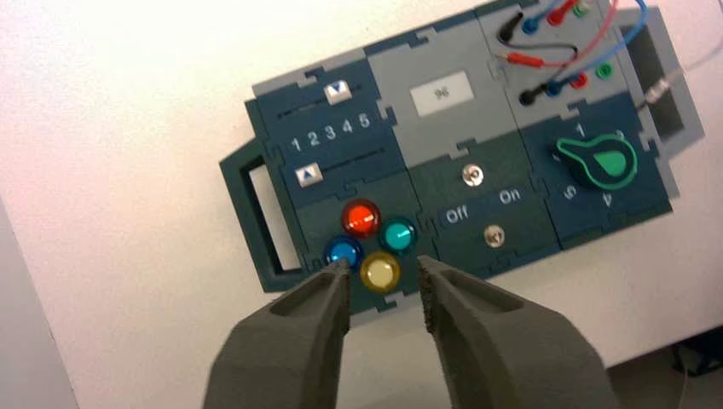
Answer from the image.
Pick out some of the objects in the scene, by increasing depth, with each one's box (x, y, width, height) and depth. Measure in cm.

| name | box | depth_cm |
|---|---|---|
| blue cable | [522, 0, 40, 34] | 30.5 |
| black cable | [496, 12, 83, 94] | 30.5 |

